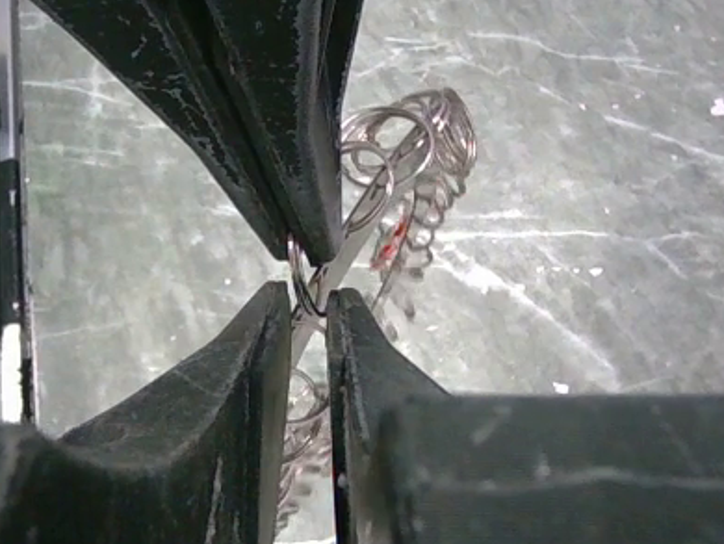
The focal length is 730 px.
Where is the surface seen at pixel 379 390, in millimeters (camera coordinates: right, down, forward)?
(2, 14, 90)

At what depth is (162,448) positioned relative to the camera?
70 mm

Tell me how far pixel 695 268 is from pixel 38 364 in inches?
14.85

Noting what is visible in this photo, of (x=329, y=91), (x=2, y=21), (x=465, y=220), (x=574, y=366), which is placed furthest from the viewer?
(x=2, y=21)

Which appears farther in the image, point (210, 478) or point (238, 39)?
point (238, 39)

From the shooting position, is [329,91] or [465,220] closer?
[329,91]

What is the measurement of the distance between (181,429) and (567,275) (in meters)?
0.36

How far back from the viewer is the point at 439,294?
418 millimetres

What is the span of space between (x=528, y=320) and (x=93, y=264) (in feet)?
0.85

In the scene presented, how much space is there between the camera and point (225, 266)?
1.418ft

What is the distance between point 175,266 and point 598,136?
0.880ft

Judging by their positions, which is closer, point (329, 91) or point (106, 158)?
point (329, 91)

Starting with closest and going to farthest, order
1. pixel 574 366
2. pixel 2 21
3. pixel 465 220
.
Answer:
pixel 574 366, pixel 465 220, pixel 2 21

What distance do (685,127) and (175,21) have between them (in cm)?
41.8

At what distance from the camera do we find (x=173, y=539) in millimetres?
55

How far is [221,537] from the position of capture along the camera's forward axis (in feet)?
0.23

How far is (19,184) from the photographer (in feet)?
1.52

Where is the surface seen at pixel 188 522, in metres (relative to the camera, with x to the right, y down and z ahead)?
(-0.013, 0.019, 0.057)

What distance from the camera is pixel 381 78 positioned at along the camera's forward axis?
468mm

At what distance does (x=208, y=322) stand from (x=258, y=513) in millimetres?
331

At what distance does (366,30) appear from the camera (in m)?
0.48

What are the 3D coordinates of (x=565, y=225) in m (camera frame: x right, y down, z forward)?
(0.117, -0.027, 0.426)

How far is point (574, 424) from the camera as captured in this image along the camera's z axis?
3.5 centimetres
